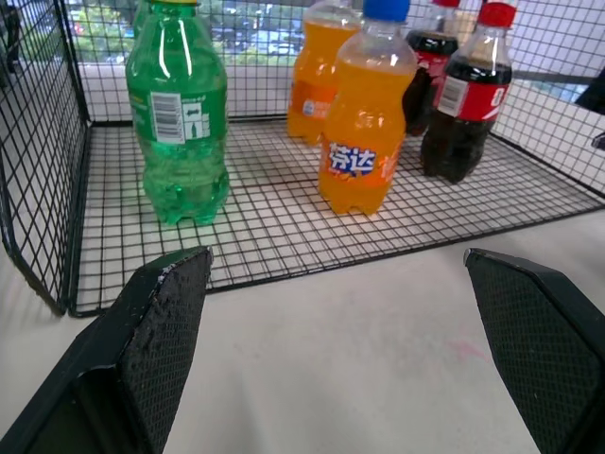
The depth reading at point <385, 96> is 26 centimetres.
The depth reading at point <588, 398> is 6 centimetres.
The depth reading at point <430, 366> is 20 centimetres.
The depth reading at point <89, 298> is 20 centimetres.
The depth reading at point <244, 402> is 17 centimetres.
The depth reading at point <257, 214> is 28 centimetres.
